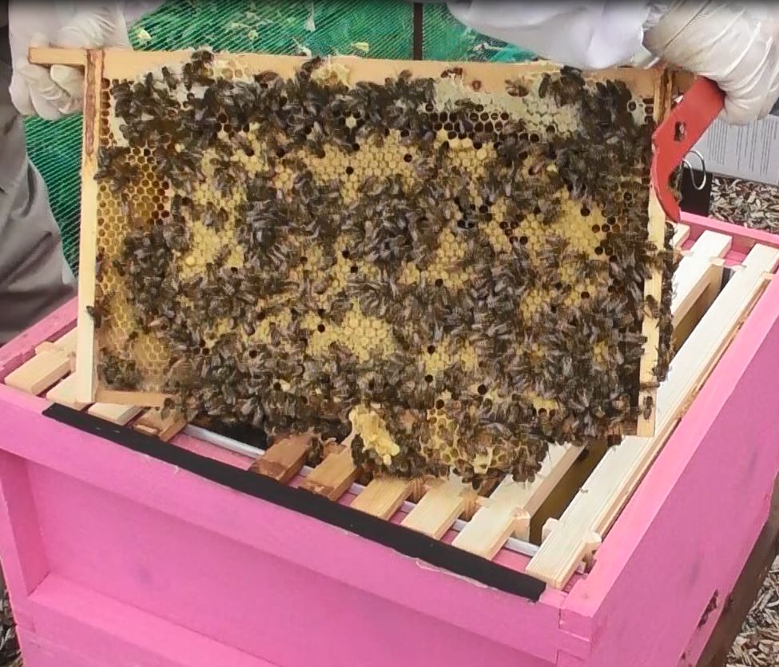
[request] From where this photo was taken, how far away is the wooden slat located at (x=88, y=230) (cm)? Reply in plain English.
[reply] Estimated at 93.9 cm.
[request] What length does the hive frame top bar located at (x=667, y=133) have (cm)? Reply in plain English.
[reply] 41.0 cm.
